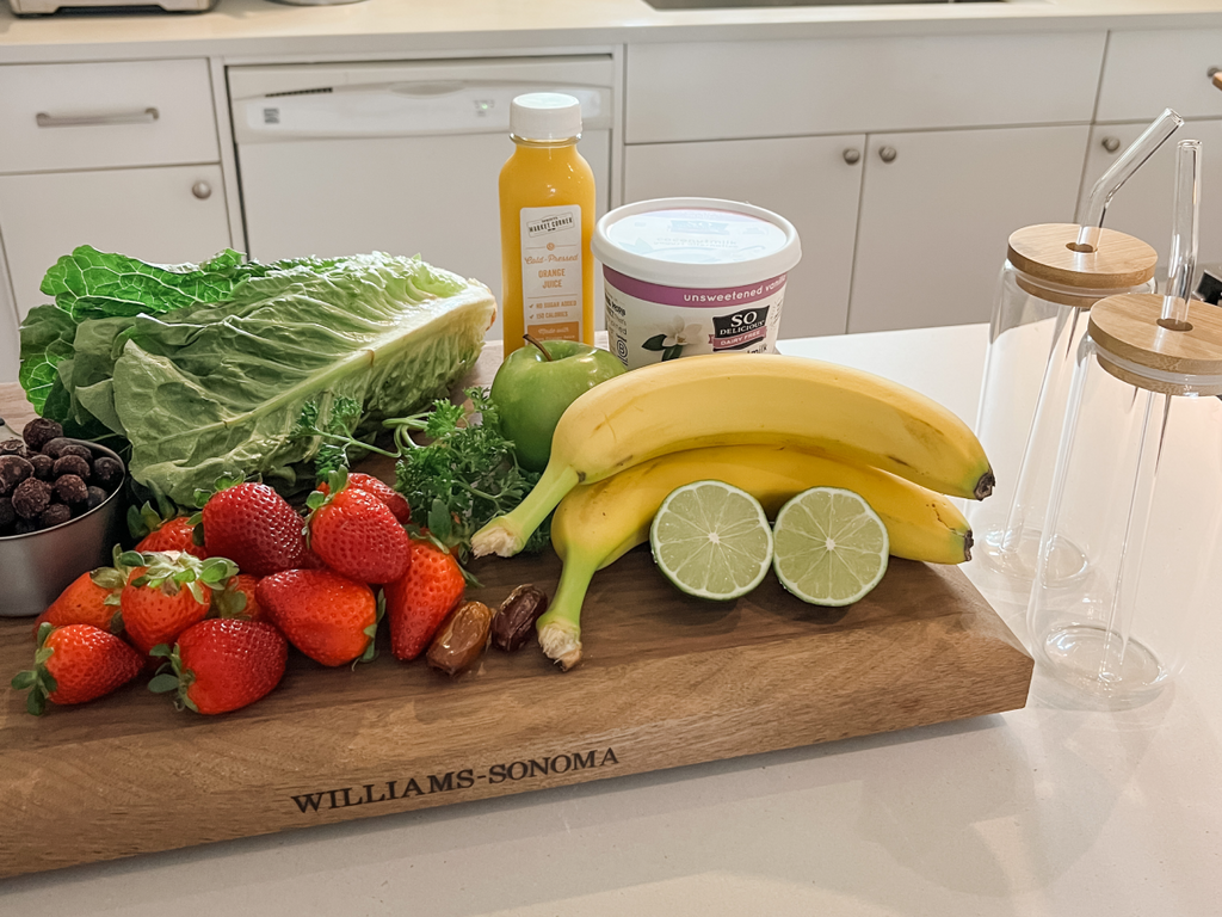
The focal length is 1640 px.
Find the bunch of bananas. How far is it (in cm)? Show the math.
Position in the image: (744, 453)
Endpoints: (475, 533), (970, 430)
Size in pixels = sqrt((970 - 475)**2 + (533 - 430)**2) = 506 px
Actual size ~ 23.2 cm
Distance from the camera = focal length * actual size / size in pixels = 1640 * 23.2 / 506 = 75.2 cm
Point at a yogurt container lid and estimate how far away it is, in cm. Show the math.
Position in the image: (696, 241)
Endpoints: (593, 239), (801, 248)
Size in pixels = sqrt((801 - 593)**2 + (248 - 239)**2) = 208 px
Actual size ~ 10.3 cm
Distance from the camera = focal length * actual size / size in pixels = 1640 * 10.3 / 208 = 81.2 cm
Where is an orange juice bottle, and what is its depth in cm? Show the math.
Position in the image: (547, 225)
Endpoints: (547, 93), (549, 340)
Size in pixels = sqrt((549 - 547)**2 + (340 - 93)**2) = 247 px
Actual size ~ 12.7 cm
Distance from the camera = focal length * actual size / size in pixels = 1640 * 12.7 / 247 = 84.3 cm
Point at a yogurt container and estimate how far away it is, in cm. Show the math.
Position in the image: (693, 277)
Endpoints: (605, 288), (796, 263)
Size in pixels = sqrt((796 - 605)**2 + (288 - 263)**2) = 193 px
Actual size ~ 9.5 cm
Distance from the camera = focal length * actual size / size in pixels = 1640 * 9.5 / 193 = 80.7 cm
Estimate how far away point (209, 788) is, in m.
0.649
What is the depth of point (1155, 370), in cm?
64.8
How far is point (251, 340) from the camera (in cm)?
81.5
